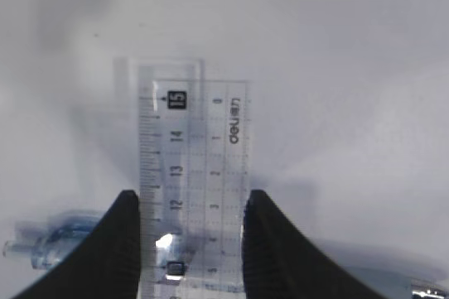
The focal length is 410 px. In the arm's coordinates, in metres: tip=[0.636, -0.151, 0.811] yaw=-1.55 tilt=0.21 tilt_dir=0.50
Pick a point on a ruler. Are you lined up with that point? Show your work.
Ruler: pixel (192, 123)
Spot straight below the gripper: (193, 185)
Gap right in the picture ≈ -0.001 m
Gap up in the picture ≈ 0.020 m
Picture right, in the arm's axes = (cos(yaw), sin(yaw)) = (cos(-1.55), sin(-1.55)) = (0.021, -1.000)
Picture up, in the arm's axes = (-sin(yaw), cos(yaw)) = (1.000, 0.021)
Move = gap right × picture right + gap up × picture up = -0.001 × (0.021, -1.000) + 0.020 × (1.000, 0.021) = (0.020, 0.001) m
New position = tip + move = (0.636, -0.151) + (0.020, 0.001) = (0.656, -0.150) m
Distance to move = √(0.020² + 0.001²) = 0.02002 m
Lined up (within 0.02 m)? 0.02002 ≥ 0.02, so no
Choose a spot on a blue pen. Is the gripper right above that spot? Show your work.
Blue pen: pixel (60, 236)
Spot straight below the gripper: (193, 185)
Gap right in the picture ≈ -0.046 m
Gap up in the picture ≈ -0.021 m
Picture right, in the arm's axes = (cos(yaw), sin(yaw)) = (cos(-1.55), sin(-1.55)) = (0.021, -1.000)
Picture up, in the arm's axes = (-sin(yaw), cos(yaw)) = (1.000, 0.021)
Move = gap right × picture right + gap up × picture up = -0.046 × (0.021, -1.000) + (-0.021) × (1.000, 0.021) = (-0.022, 0.046) m
New position = tip + move = (0.636, -0.151) + (-0.022, 0.046) = (0.614, -0.105) m
Distance to move = √((-0.022)² + 0.046²) = 0.051 m
Lined up (within 0.02 m)? 0.051 ≥ 0.02, so no
